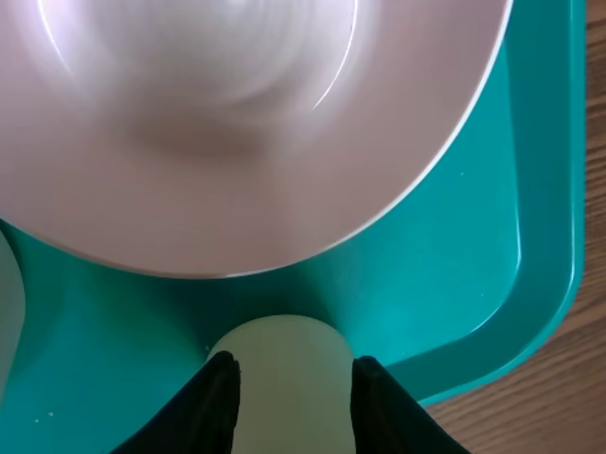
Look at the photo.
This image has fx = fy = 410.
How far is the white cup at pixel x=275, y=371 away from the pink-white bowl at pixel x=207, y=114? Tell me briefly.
Roughly 77 mm.
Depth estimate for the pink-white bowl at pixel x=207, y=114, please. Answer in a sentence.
The camera is 116 mm from the pink-white bowl at pixel x=207, y=114.
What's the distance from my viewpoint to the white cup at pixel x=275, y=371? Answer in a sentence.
It's 120 mm away.
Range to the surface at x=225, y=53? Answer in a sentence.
The surface at x=225, y=53 sits about 112 mm away.
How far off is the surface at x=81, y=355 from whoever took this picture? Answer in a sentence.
I'd say 152 mm.
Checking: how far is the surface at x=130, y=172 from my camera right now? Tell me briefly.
Approximately 105 mm.
